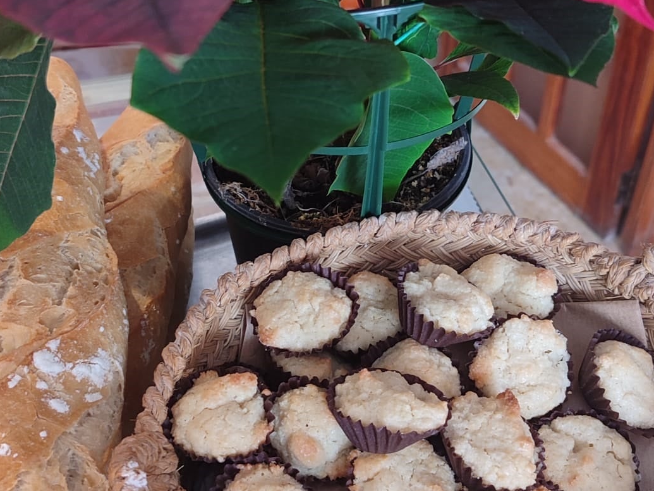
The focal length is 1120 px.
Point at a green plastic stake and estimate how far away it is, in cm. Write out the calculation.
Pixel: (376, 153)
Endpoints: (368, 216), (382, 91)
Size in the image = sqrt((382 - 368)**2 + (216 - 91)**2) = 126 px
Actual size ~ 6.0 cm
Distance from the camera = focal length * actual size / size in the image = 1120 * 6.0 / 126 = 53.3 cm
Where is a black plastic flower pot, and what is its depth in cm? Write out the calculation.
Pixel: (281, 233)
Endpoints: (228, 223), (468, 177)
Size in the image = sqrt((468 - 228)**2 + (223 - 177)**2) = 244 px
Actual size ~ 13.3 cm
Distance from the camera = focal length * actual size / size in the image = 1120 * 13.3 / 244 = 61.0 cm
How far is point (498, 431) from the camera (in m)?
0.545
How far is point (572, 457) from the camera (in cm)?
55.1
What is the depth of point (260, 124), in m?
0.369
